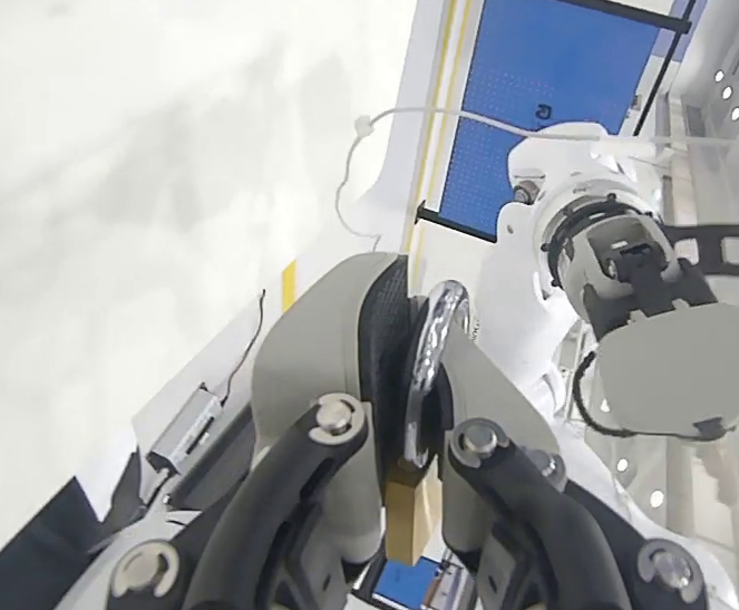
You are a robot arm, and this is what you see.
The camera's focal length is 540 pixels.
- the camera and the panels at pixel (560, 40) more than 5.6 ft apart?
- yes
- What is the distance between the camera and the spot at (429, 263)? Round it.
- 13 ft
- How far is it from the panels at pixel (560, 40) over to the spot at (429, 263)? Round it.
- 6 ft
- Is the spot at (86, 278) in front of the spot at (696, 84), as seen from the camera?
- yes
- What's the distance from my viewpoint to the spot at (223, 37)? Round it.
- 1 ft
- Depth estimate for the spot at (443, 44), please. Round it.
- 10 ft
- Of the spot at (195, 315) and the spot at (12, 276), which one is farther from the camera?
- the spot at (195, 315)
